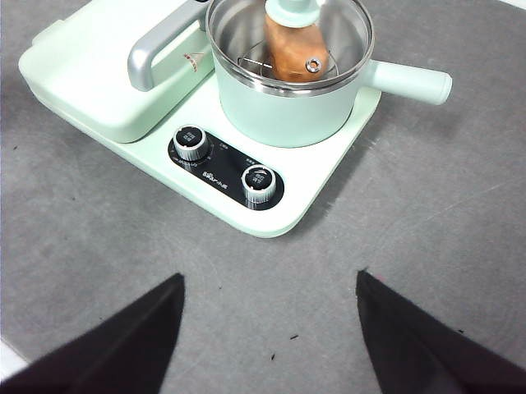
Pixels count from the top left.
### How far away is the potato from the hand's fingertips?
28.2 centimeters.

